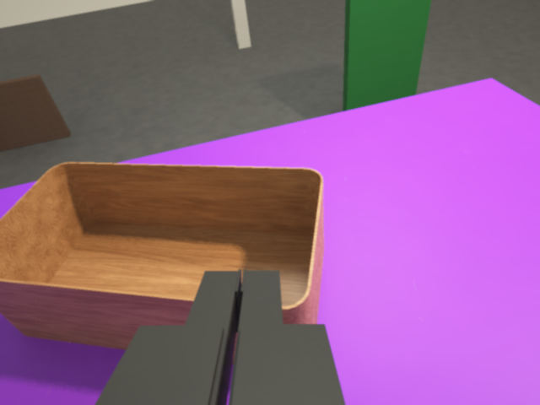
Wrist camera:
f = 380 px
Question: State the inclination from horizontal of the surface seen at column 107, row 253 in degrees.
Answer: 0 deg

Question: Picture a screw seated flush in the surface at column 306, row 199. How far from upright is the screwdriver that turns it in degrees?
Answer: 90 deg

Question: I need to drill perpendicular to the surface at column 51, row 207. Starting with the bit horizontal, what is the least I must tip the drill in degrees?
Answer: 0 deg

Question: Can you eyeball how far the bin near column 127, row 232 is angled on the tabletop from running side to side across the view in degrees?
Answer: 10 deg

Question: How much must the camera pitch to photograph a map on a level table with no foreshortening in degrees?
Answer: 48 deg

